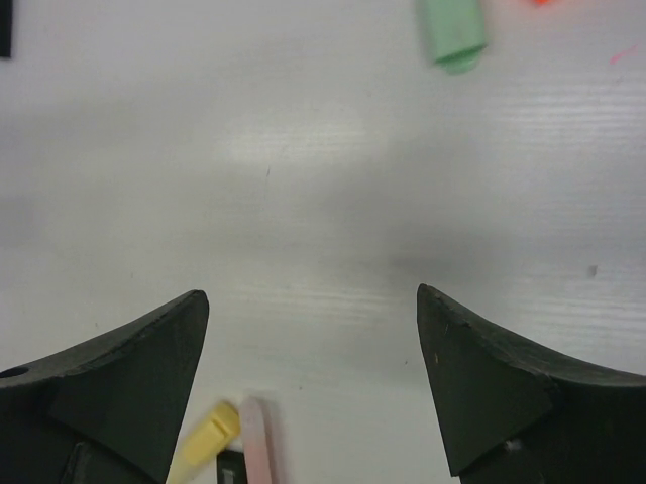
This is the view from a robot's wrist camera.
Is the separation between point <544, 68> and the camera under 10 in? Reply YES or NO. YES
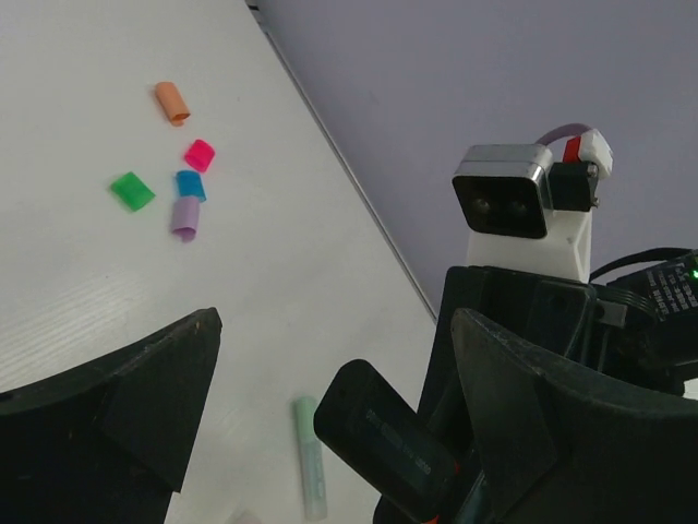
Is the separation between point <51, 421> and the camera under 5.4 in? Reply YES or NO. YES
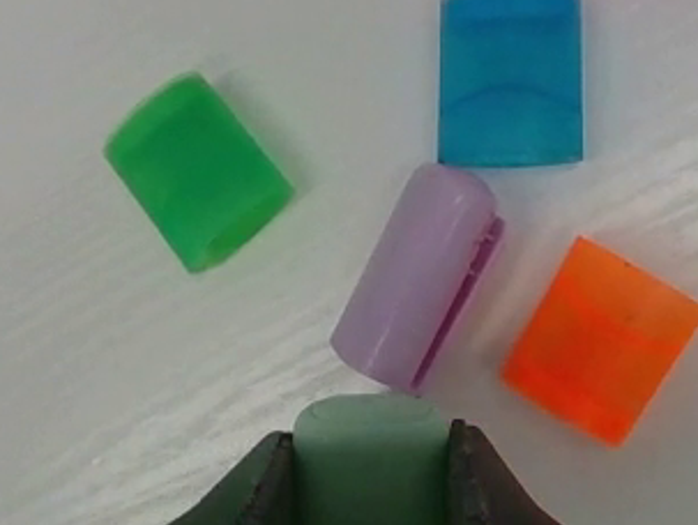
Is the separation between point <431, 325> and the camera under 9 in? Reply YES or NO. YES
